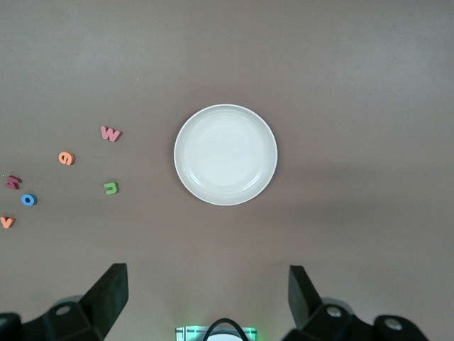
> Judging by the image, how wide do you think the beige plate is (cm)? Leave out the unit.
20.1
> What depth would a depth sensor at the camera report for the beige plate (cm)? Leave out the unit.
54.6
